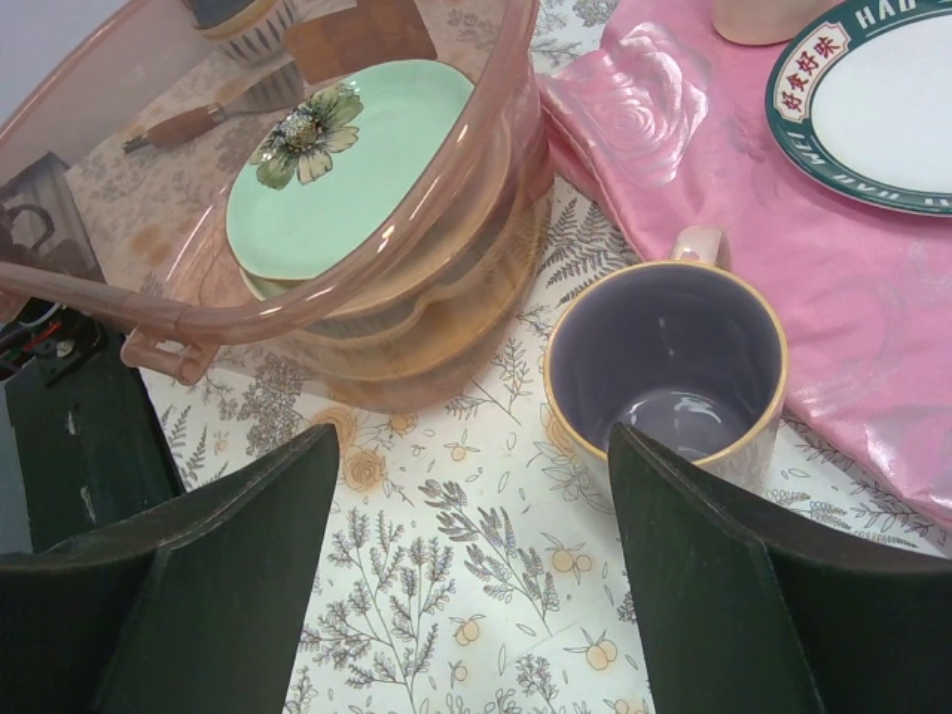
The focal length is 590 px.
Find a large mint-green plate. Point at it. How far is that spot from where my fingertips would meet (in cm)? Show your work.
Where the fingertips would meet: at (471, 439), depth ≈ 14.9 cm
Large mint-green plate: at (289, 231), depth ≈ 39.6 cm
Ahead = object depth − fingertip depth = 39.6 − 14.9 = 24.7 cm
Right of the fingertips ≈ -12.6 cm
Down from the fingertips ≈ -10.9 cm
Distance = √(ahead² + right² + down²) = √(24.7² + (-12.6)² + (-10.9)²) = 29.8 cm
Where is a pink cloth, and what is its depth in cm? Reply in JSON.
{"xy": [659, 133], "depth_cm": 40.3}
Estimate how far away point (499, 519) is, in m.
0.33
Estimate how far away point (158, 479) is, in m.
0.43
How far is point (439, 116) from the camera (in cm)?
39.5
